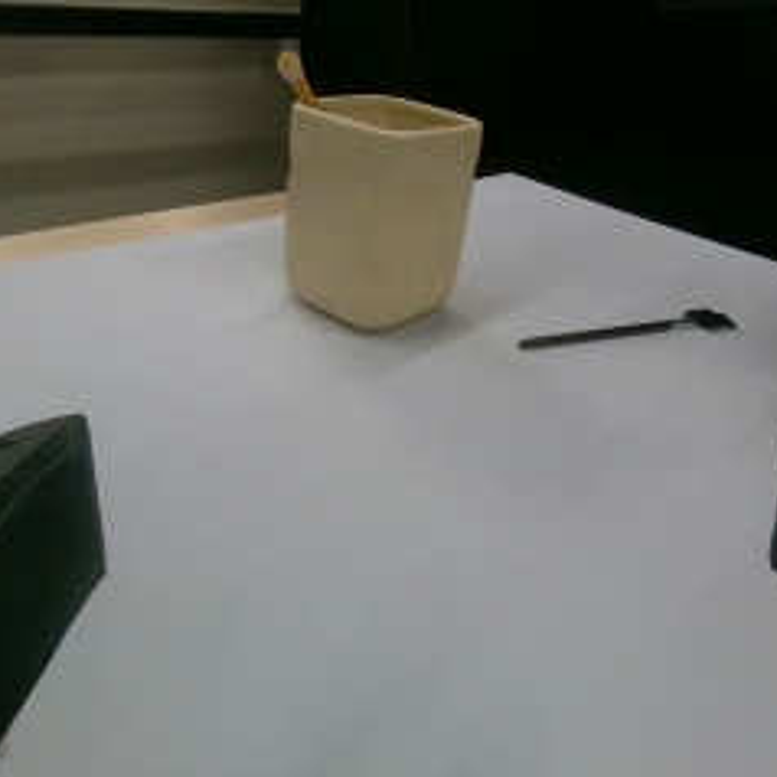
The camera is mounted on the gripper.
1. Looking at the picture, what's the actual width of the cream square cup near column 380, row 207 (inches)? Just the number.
4
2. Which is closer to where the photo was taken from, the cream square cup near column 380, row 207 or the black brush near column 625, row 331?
cream square cup
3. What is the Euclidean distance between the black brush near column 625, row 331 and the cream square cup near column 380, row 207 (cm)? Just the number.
18
